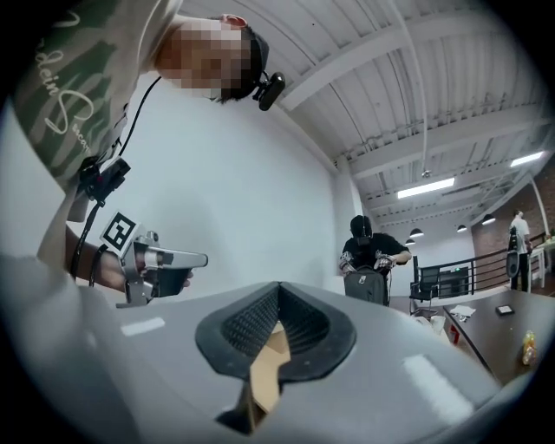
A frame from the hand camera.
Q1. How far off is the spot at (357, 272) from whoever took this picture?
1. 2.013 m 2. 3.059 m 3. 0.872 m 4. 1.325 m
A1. 3

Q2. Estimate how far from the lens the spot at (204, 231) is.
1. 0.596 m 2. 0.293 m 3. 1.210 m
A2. 1

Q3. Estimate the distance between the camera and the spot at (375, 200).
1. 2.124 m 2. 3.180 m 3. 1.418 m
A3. 2

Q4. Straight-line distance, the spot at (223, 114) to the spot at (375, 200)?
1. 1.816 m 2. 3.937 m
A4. 2

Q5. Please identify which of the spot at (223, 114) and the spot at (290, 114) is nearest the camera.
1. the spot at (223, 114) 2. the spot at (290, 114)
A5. 1

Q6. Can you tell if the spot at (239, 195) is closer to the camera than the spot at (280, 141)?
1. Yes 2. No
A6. 1

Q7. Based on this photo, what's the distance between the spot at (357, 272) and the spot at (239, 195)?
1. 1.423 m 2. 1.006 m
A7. 2

